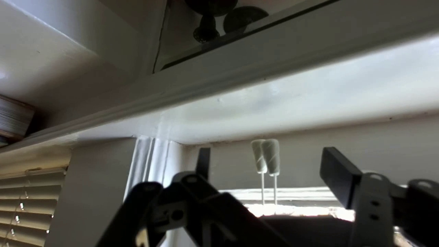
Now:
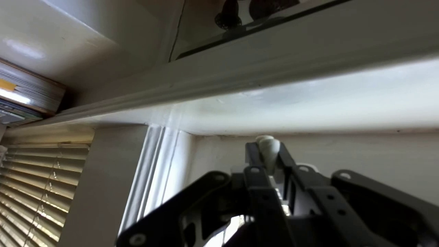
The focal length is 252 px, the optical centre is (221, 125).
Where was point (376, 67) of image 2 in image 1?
[379, 49]
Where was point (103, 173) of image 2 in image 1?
[86, 194]
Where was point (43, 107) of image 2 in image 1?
[8, 131]
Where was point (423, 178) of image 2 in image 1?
[419, 160]
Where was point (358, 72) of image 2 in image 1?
[362, 56]
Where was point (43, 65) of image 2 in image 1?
[10, 84]
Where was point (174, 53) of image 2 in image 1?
[157, 65]
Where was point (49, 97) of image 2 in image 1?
[16, 120]
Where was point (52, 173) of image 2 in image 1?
[19, 205]
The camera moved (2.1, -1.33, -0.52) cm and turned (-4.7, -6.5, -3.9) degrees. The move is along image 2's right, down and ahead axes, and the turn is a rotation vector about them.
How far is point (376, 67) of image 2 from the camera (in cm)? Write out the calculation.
Match in image 1: (379, 49)
Lens distortion: small
Corrected for the turn = (379, 49) rotated by (4.7, 6.5, 3.9) degrees = (434, 31)
Parallax in x = 434 - 376 = 58 px
Pixels from centre = 434 - 221 = 213 px
Depth = (focal length * move right - pixels from centre * move ahead) / parallax = (252 * 2.1 - 213 * (-0.52)) / 58 = (529.2 - (-110.76)) / 58 = 639.96 / 58 = 11.0 cm
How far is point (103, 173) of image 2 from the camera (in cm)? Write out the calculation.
Match in image 1: (86, 194)
Lens distortion: small
Corrected for the turn = (86, 194) rotated by (4.7, 6.5, 3.9) degrees = (119, 162)
Parallax in x = 119 - 103 = 16 px
Pixels from centre = 119 - 221 = -102 px
Depth = (focal length * move right - pixels from centre * move ahead) / parallax = (252 * 2.1 - (-102) * (-0.52)) / 16 = (529.2 - 53.04) / 16 = 476.16 / 16 = 29.8 cm
